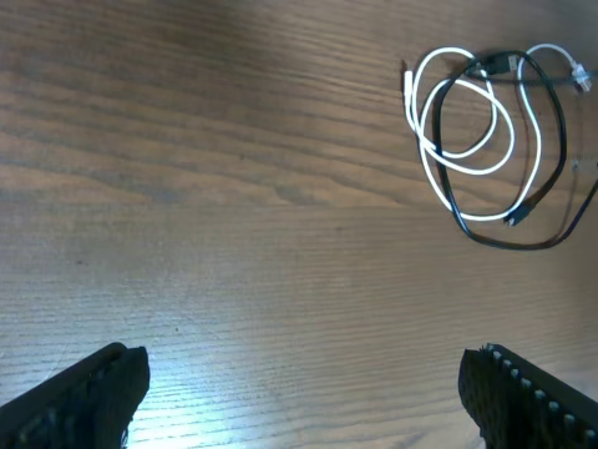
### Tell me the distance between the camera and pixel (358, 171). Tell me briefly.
Somewhere near 30.0cm.

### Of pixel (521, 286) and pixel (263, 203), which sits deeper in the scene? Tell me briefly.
Farther: pixel (521, 286)

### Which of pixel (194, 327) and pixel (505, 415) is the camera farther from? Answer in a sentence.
I'd go with pixel (194, 327).

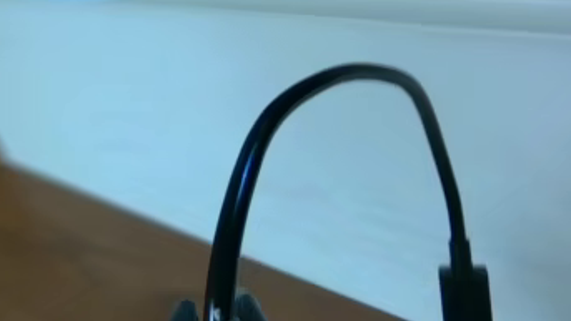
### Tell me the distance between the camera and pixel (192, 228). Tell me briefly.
Somewhere near 74.9cm.

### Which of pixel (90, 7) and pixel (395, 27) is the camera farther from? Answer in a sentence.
I'd go with pixel (90, 7).

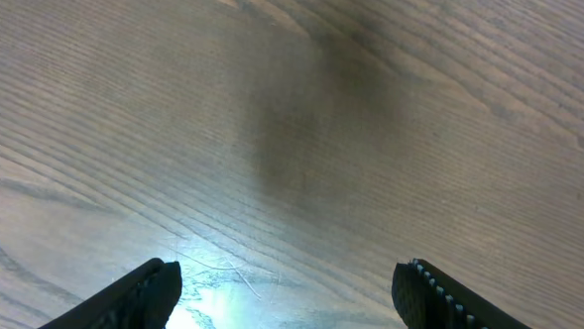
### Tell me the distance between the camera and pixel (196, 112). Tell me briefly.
Somewhere near 24.7cm.

